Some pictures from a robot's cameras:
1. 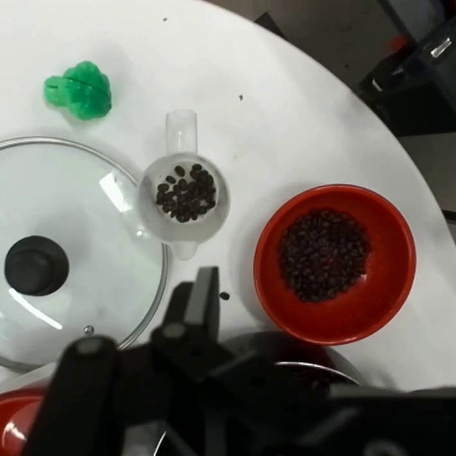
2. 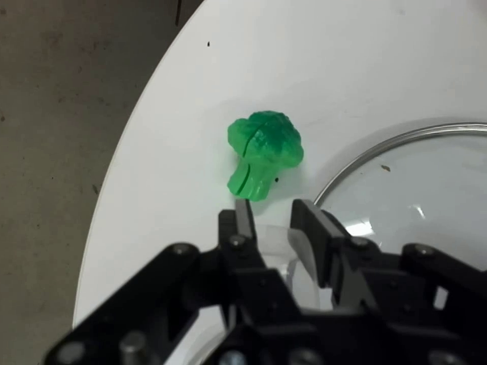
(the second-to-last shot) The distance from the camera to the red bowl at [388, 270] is 52.3cm.
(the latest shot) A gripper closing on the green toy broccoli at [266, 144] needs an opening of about 4.2cm.
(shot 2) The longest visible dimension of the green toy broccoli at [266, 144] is 5.9cm.
